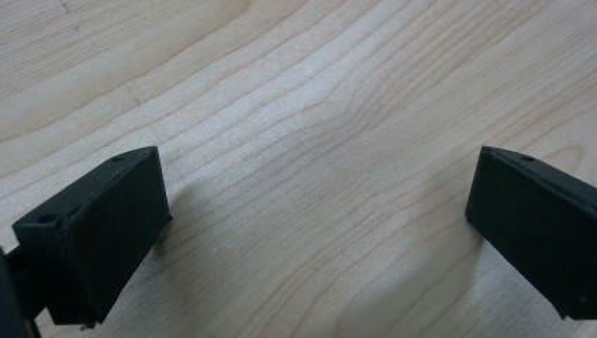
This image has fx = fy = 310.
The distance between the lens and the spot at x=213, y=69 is 11.5 centimetres.
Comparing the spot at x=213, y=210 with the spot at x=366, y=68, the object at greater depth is the spot at x=366, y=68.
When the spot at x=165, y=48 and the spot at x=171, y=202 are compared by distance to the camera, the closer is the spot at x=171, y=202.
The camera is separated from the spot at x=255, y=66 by 11.5 centimetres.
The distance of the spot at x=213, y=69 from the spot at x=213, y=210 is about 5.4 centimetres.
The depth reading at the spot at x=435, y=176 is 10.1 centimetres.
